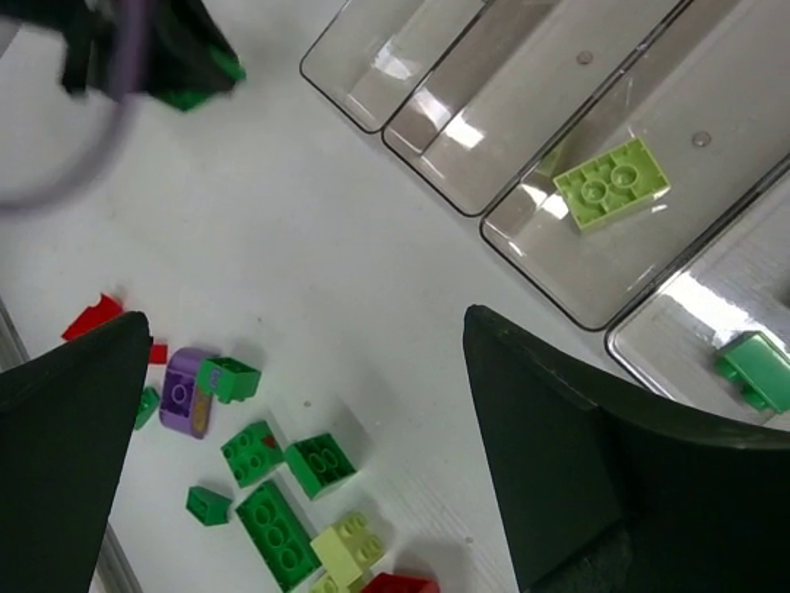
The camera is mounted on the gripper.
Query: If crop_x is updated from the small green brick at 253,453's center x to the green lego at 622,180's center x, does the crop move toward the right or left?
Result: right
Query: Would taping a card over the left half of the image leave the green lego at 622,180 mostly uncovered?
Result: yes
